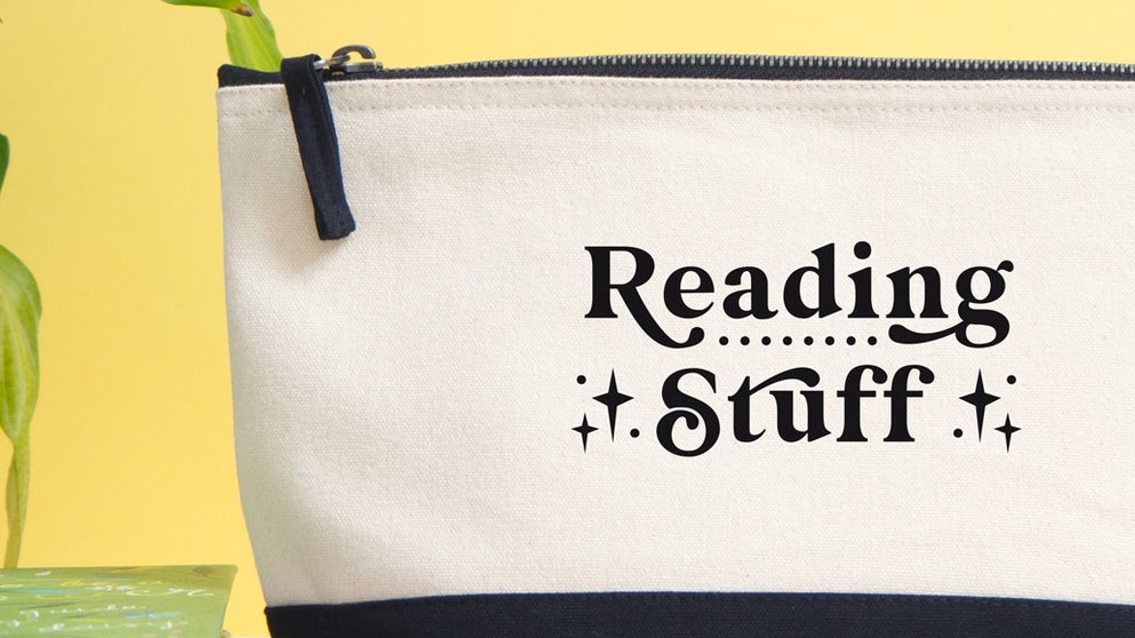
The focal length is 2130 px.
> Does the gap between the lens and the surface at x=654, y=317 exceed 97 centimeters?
no
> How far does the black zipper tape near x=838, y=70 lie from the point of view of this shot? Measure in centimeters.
49
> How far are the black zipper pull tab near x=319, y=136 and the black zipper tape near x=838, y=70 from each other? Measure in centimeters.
12
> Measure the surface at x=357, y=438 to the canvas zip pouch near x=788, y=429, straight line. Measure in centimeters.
10
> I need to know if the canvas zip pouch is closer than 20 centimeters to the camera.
no
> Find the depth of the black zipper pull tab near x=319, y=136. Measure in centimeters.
49
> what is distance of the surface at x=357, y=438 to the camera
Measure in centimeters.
49
